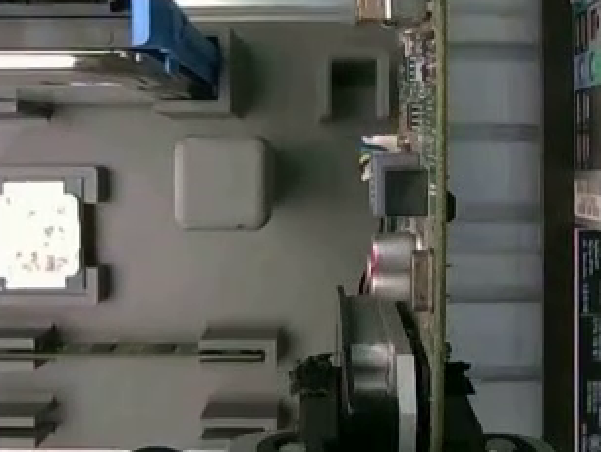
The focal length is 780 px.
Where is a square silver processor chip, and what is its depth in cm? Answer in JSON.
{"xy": [32, 215], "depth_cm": 35.8}
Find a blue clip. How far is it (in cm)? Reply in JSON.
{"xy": [163, 32], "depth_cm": 22.5}
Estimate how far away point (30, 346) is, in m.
0.349
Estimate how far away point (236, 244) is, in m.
0.376
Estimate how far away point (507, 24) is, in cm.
38.0
